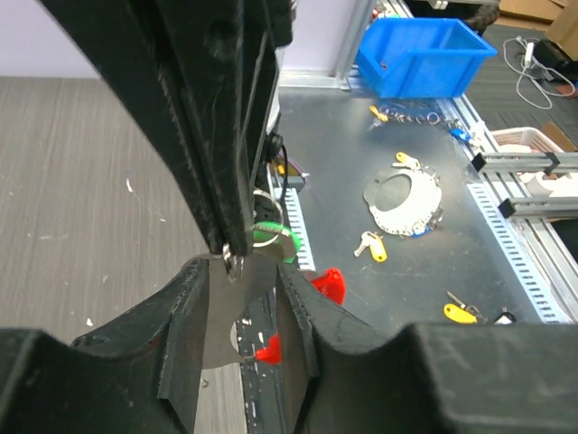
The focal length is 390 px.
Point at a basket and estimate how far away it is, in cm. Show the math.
Position in the image: (420, 58)
Edge pixels: (356, 58), (485, 58)
Apparent size = 485 - 356 = 129 px
Actual size ~ 26.1 cm
Depth = focal length * actual size / apparent size = 390 * 26.1 / 129 = 78.9 cm
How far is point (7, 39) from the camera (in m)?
0.727
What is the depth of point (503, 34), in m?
2.990
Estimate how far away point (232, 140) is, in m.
0.113
